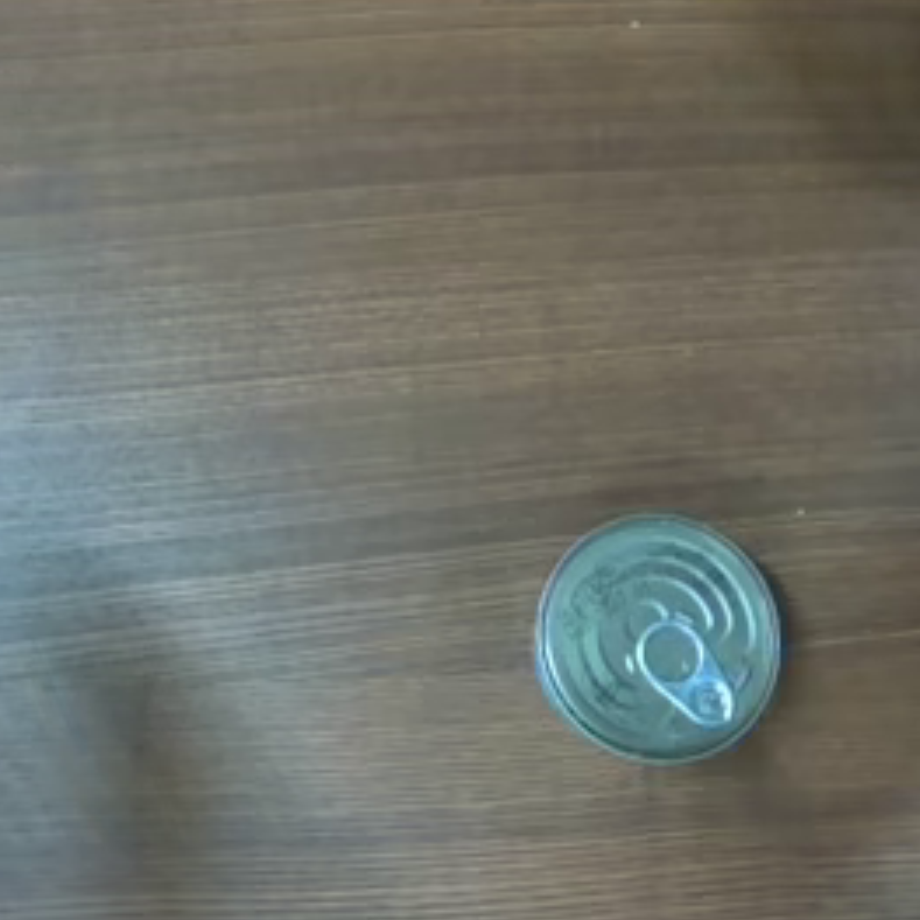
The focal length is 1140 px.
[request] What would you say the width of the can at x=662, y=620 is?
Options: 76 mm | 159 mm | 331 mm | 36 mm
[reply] 76 mm
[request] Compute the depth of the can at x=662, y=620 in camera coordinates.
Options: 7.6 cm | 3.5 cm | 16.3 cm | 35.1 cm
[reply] 35.1 cm
